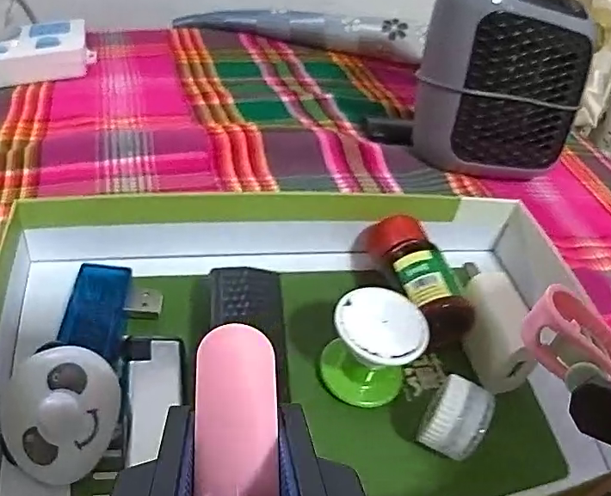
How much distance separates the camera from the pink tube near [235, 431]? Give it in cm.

10.4 cm

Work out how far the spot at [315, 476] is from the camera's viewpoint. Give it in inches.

3.6 in

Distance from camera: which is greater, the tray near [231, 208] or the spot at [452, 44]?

the spot at [452, 44]

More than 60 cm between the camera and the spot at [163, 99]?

nope

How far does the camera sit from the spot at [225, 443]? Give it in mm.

103 mm

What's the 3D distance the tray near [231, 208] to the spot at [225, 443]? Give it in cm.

13.3 cm

